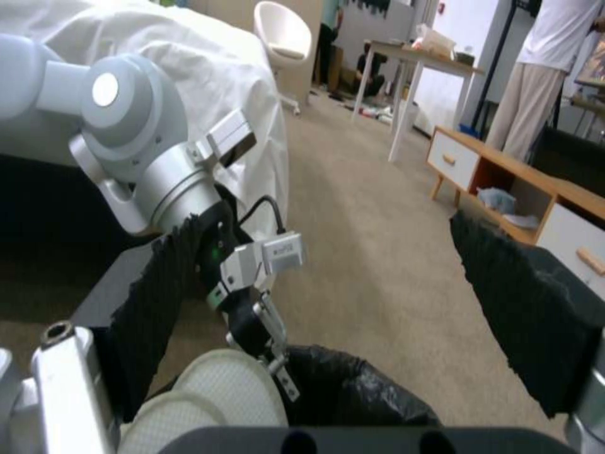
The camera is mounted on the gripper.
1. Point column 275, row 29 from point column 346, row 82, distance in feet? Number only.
9.1
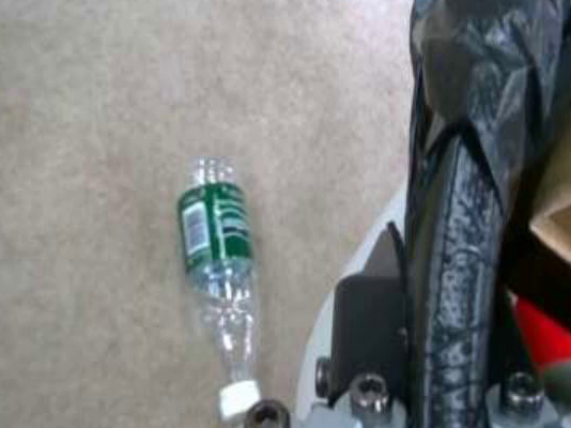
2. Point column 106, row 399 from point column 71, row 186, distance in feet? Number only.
0.5
